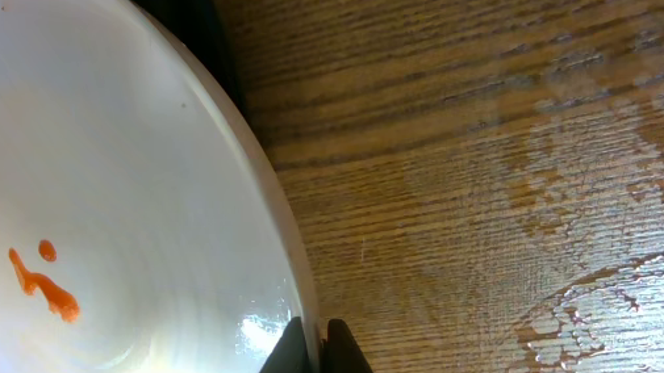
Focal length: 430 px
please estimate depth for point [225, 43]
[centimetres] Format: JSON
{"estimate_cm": 13.9}
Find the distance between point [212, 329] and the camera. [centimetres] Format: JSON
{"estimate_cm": 12.4}
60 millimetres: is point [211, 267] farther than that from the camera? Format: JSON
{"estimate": true}
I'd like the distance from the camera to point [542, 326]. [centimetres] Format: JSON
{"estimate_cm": 14.3}
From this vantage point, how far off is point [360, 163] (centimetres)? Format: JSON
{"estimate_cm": 14.1}
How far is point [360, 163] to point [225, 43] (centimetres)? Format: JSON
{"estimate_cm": 5.9}
